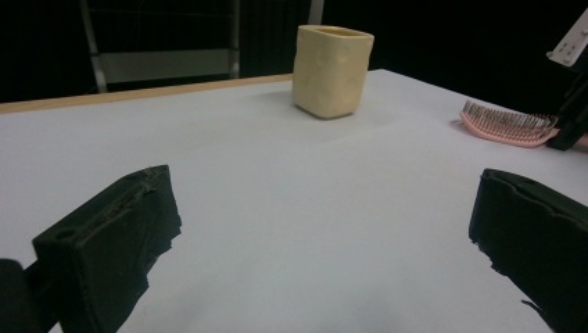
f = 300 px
Question: Suppose a haze effect is added that grows stronger toward the bottom of the picture; which of the pink brush located at (522, 129) or the cup located at (333, 47) looks hazier?
Answer: the pink brush

Question: If the pink brush located at (522, 129) had been mistakenly moved to exactly where the cup located at (333, 47) is, which way would it need to go back in the image, right or left?
Answer: right

Question: Working left-to-right across the frame, which of the cup located at (333, 47) and the pink brush located at (522, 129) gets handled last, the cup located at (333, 47) or the pink brush located at (522, 129)?
Answer: the pink brush

